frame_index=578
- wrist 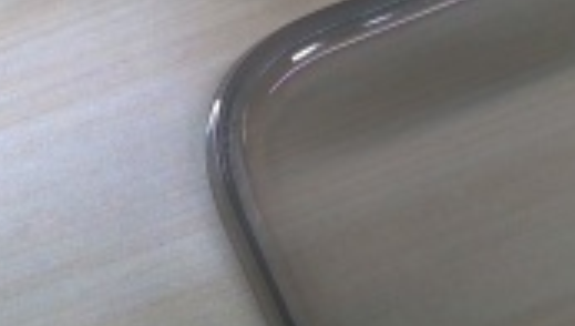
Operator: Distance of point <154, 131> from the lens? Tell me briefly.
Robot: It's 6.6 inches away.
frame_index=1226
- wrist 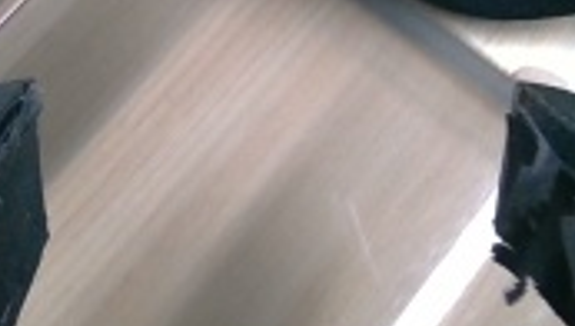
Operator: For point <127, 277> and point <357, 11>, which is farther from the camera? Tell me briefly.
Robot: Point <357, 11> is the farther one.
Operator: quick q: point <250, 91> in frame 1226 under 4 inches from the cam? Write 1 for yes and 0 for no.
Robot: 0
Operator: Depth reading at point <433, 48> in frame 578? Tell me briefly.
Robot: The depth is 7.0 inches.
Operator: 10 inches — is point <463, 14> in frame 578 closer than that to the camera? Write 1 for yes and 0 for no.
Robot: 1
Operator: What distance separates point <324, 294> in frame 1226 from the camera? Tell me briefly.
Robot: Close to 5.6 inches.
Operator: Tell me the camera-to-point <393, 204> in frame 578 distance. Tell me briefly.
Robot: 6.5 inches from the camera.
